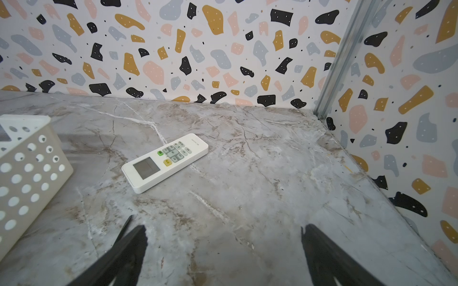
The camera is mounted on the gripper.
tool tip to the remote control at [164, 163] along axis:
14.5cm
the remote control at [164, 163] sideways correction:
9.0cm to the left
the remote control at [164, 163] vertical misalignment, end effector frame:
5.2cm down
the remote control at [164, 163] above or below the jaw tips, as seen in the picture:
above
